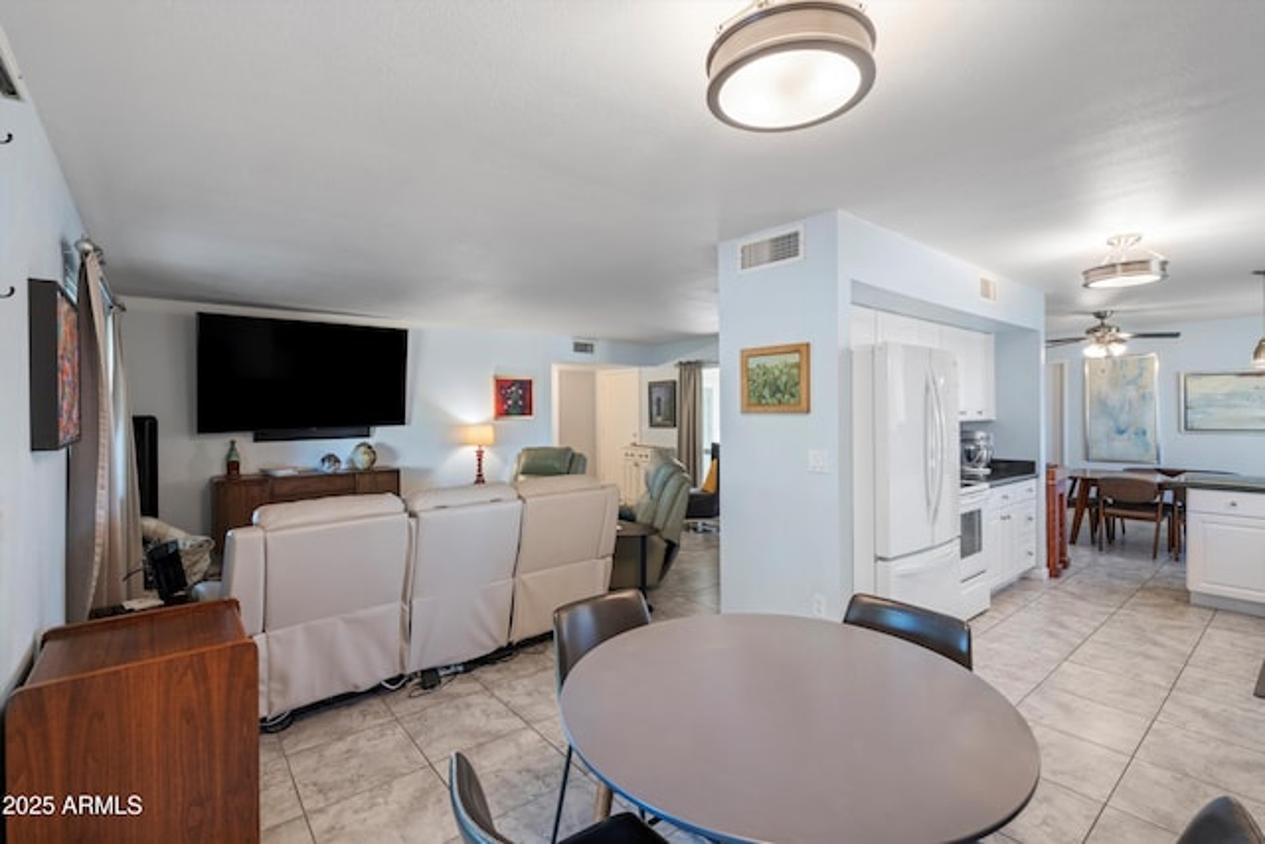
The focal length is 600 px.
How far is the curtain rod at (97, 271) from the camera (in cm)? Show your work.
Edge pixels: (87, 238), (118, 312)
Actual size ≈ 36.2 cm
Apparent size = √((118 - 87)² + (312 - 238)²) = 80 px
Distance from the camera = focal length · actual size / apparent size = 600 · 36.2 / 80 = 271.5 cm
